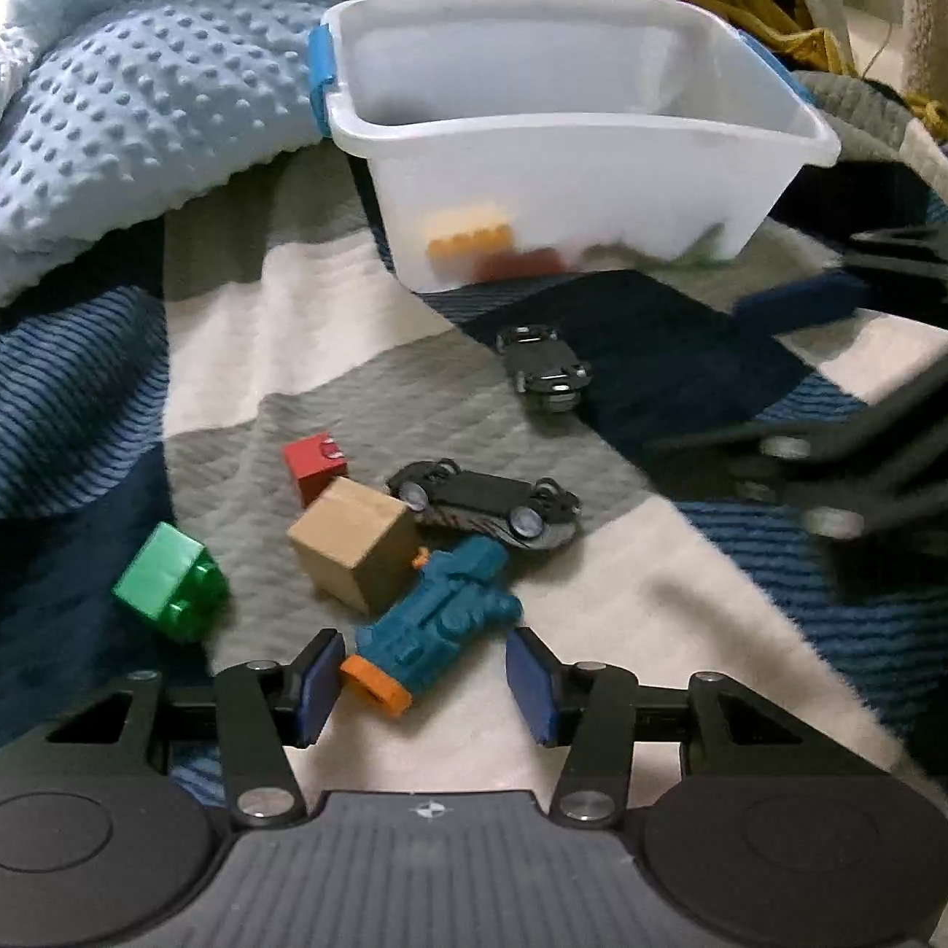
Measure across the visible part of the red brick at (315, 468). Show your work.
True size ≈ 2.1 cm
Edges: (291, 478), (345, 458)
Size in pixels = sqrt((345 - 291)^2 + (478 - 458)^2) = 58 px
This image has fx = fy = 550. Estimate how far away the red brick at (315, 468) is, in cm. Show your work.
Distance = focal length * true size / size in pixels = 550 * 2.1 / 58 = 19.9 cm
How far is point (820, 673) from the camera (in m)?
0.132
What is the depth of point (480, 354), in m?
0.257
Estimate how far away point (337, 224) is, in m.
0.334
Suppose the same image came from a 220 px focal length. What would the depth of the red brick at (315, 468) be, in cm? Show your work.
Distance = focal length * true size / size in pixels = 220 * 2.1 / 58 = 8.0 cm
